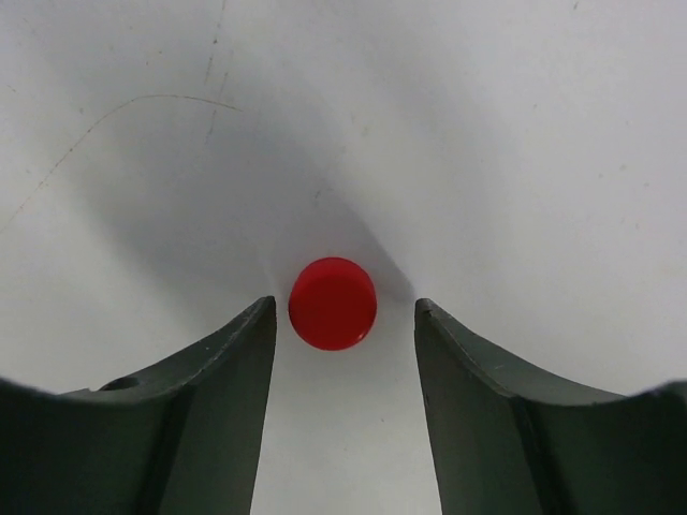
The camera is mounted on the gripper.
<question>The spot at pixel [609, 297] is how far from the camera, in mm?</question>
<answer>158 millimeters or so.</answer>
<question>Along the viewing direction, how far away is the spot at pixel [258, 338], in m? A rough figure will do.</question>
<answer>Looks like 0.12 meters.</answer>
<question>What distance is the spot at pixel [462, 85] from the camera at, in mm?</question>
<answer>Maybe 142 millimeters.</answer>
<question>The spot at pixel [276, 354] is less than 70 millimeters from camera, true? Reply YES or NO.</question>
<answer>NO.</answer>
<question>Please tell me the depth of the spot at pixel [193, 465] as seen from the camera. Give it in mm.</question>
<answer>That's 71 millimeters.</answer>
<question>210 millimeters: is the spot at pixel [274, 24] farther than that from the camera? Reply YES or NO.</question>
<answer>NO.</answer>
